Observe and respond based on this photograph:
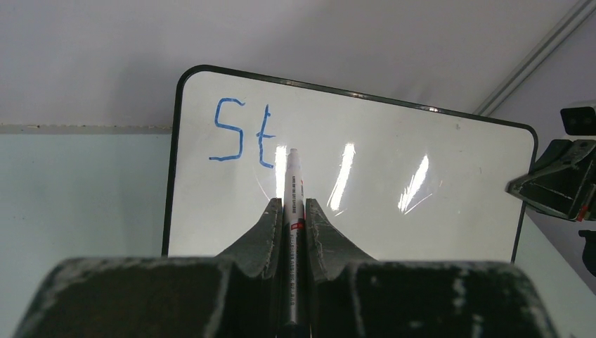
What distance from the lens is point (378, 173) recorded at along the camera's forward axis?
0.32m

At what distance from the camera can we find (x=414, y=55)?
0.59 metres

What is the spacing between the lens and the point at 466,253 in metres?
0.36

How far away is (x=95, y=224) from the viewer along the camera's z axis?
0.38 metres

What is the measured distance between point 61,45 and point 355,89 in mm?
475

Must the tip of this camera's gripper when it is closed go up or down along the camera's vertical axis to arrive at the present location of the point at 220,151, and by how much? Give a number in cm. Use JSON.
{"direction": "up", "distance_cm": 3.5}

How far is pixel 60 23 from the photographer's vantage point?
0.36 metres

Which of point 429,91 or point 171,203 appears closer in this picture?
point 171,203

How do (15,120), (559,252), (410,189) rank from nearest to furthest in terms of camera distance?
(410,189) → (15,120) → (559,252)

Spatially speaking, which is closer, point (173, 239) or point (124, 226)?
point (173, 239)

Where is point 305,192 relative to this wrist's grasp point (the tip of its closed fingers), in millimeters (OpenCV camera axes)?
(7, 4, 156)

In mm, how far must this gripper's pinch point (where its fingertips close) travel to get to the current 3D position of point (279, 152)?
152

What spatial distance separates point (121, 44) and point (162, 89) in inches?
3.38

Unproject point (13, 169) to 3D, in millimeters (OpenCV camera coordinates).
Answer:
(-373, 0, 390)

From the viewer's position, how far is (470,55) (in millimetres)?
641

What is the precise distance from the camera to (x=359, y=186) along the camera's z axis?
0.32 metres

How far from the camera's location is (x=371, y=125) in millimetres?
315

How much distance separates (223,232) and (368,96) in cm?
20.0

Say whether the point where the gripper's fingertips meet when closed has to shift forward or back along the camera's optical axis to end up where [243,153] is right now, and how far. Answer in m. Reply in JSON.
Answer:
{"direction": "forward", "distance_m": 0.138}

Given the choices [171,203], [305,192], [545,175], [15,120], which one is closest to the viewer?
[171,203]

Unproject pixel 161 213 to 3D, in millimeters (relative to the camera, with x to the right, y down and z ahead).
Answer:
(-191, 60, 415)

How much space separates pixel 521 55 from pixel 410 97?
27.7 cm

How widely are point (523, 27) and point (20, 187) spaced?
90.5 cm

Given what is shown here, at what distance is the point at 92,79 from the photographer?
1.399 ft

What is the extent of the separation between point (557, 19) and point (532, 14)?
0.09m

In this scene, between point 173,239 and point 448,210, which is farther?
point 448,210

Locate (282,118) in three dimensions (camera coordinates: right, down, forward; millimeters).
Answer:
(-17, -49, 293)
